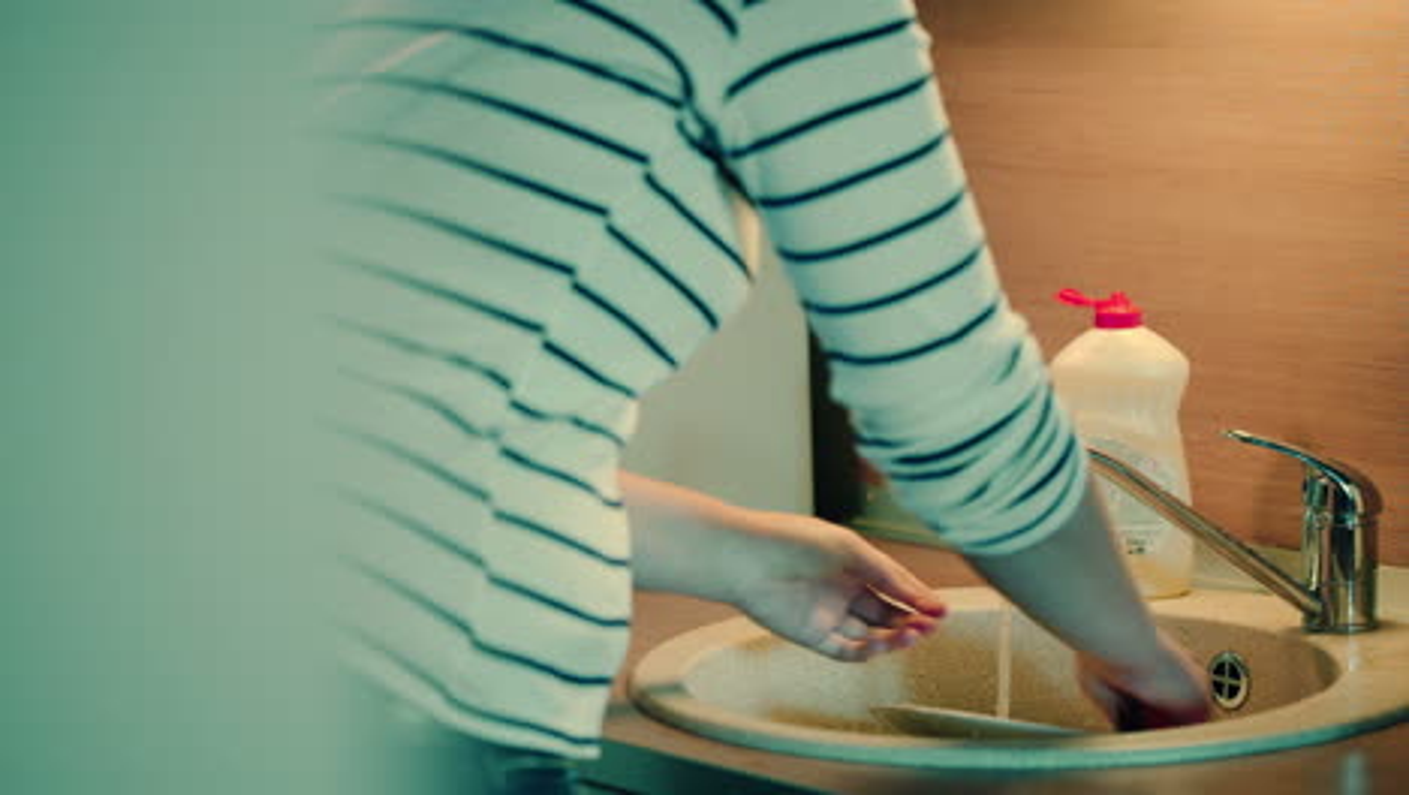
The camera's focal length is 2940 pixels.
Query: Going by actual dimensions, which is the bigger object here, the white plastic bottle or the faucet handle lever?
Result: The white plastic bottle
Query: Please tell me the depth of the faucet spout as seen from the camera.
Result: ~205 cm
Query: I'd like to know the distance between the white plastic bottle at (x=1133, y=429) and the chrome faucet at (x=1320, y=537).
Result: ~17 cm
